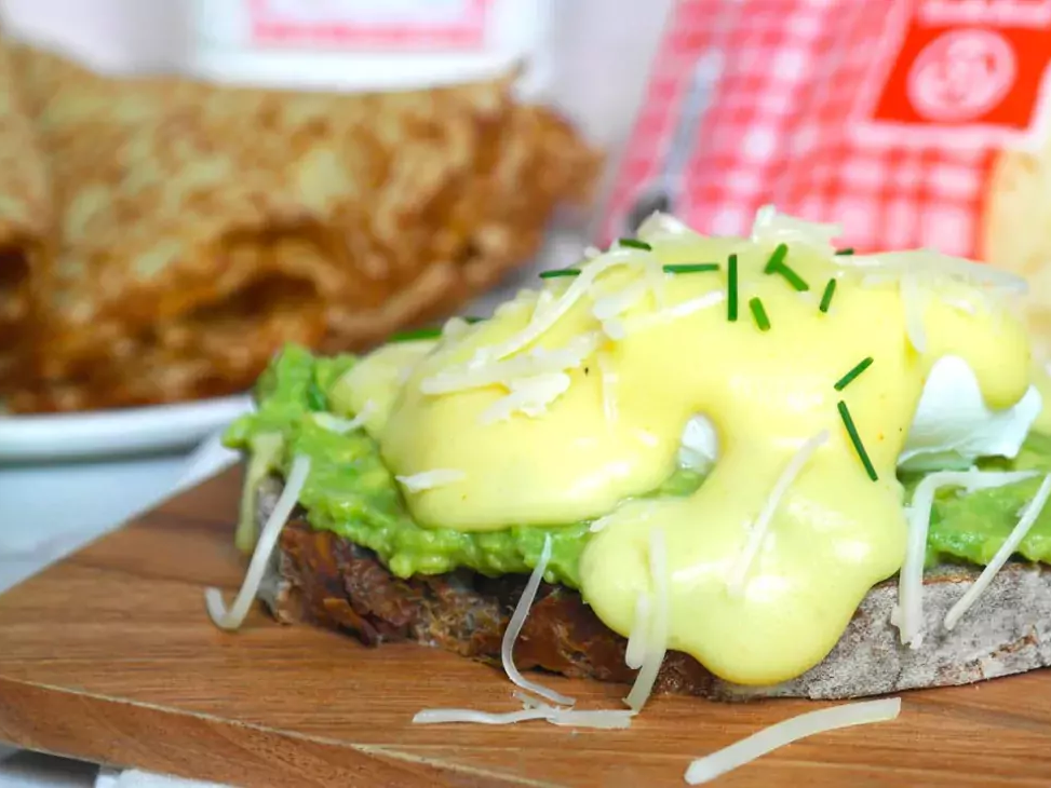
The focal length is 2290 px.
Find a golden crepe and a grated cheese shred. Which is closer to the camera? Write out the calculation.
Golden crepe: at (268, 221), depth ≈ 49.0 cm
Grated cheese shred: at (528, 715), depth ≈ 31.0 cm
Depths: 31.0 < 49.0
Closer to the camera: grated cheese shred
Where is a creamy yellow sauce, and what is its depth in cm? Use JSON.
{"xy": [746, 423], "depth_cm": 31.6}
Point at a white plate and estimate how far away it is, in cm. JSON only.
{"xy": [86, 433], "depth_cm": 44.5}
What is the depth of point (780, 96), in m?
0.549
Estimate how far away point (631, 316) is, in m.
0.326
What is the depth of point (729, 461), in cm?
31.6
